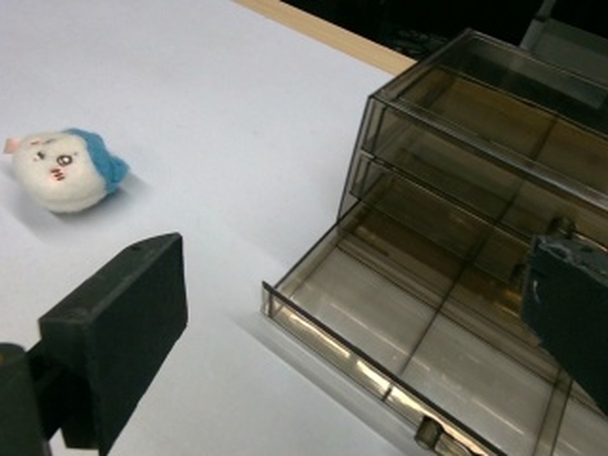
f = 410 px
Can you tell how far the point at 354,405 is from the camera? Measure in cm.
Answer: 20.2cm.
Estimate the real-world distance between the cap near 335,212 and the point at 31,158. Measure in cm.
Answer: Not visible.
